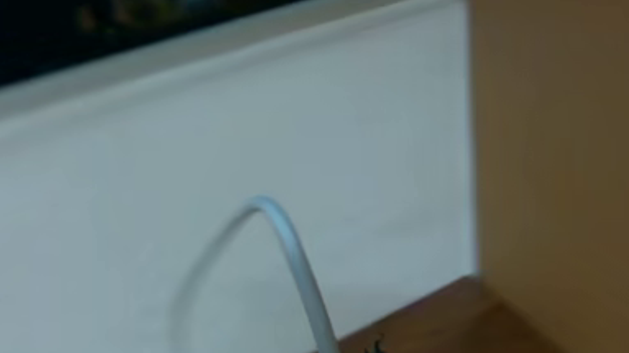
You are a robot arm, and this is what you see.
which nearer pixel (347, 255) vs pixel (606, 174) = pixel (606, 174)
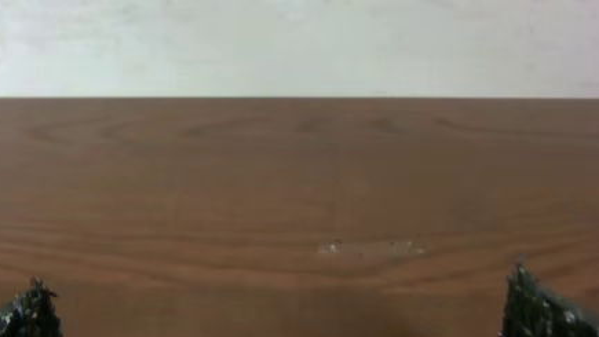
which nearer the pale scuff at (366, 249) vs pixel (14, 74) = the pale scuff at (366, 249)
